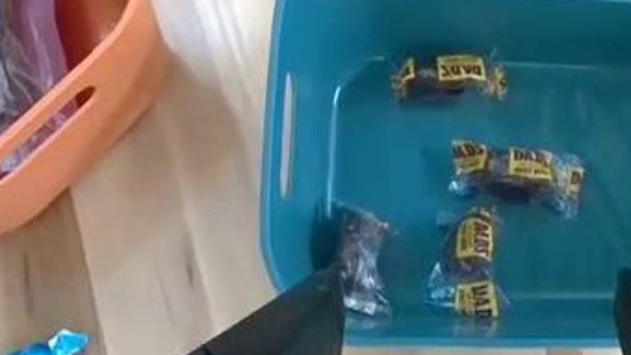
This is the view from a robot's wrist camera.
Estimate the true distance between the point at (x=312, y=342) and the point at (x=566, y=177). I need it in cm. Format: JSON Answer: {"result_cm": 21.1}
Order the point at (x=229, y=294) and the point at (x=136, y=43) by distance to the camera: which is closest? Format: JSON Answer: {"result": "point at (x=136, y=43)"}
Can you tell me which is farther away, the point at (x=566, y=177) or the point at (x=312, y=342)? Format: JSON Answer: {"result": "point at (x=566, y=177)"}
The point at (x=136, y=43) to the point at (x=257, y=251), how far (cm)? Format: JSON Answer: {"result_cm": 9.8}
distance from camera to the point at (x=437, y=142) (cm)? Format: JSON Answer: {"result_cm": 27.3}
